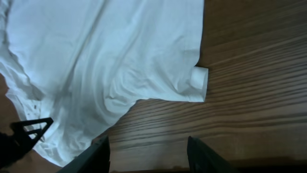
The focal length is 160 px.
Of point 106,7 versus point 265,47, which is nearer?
point 265,47

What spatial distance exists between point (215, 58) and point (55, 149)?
50.1 cm

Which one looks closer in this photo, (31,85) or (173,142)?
(173,142)

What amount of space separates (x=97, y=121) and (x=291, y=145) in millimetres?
409

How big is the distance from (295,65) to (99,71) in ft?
1.162

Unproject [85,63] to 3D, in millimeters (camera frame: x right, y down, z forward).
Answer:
(-150, -52, 351)

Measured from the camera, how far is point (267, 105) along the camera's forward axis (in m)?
0.265

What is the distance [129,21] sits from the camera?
0.950ft

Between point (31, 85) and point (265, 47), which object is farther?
point (31, 85)

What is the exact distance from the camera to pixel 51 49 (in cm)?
36.9

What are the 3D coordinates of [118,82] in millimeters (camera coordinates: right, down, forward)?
(-74, -9, 342)

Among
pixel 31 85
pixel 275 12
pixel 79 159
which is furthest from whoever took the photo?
pixel 31 85

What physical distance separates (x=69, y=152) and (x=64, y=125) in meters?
0.083

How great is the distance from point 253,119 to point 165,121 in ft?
0.548

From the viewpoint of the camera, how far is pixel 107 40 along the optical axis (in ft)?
1.037

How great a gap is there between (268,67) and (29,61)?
536 mm

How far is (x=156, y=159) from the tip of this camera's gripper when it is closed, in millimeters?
327

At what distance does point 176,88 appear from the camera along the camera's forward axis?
30.5cm

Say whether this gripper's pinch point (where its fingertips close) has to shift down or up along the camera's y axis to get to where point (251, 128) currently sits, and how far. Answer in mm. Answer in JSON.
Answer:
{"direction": "down", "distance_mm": 44}

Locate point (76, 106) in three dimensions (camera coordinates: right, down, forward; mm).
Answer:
(-198, 55, 407)

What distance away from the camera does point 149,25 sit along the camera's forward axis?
28.0 cm

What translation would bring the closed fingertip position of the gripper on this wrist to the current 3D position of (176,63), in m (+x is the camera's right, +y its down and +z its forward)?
(0.045, -0.077, 0.194)

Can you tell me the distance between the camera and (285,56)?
0.234 meters

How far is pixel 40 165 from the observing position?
1.895 feet

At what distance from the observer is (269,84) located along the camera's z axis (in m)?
0.253

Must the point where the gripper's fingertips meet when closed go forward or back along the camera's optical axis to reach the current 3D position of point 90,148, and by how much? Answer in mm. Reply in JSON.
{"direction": "back", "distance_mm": 21}

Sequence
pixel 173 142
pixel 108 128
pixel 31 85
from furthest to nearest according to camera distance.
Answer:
pixel 31 85 → pixel 108 128 → pixel 173 142
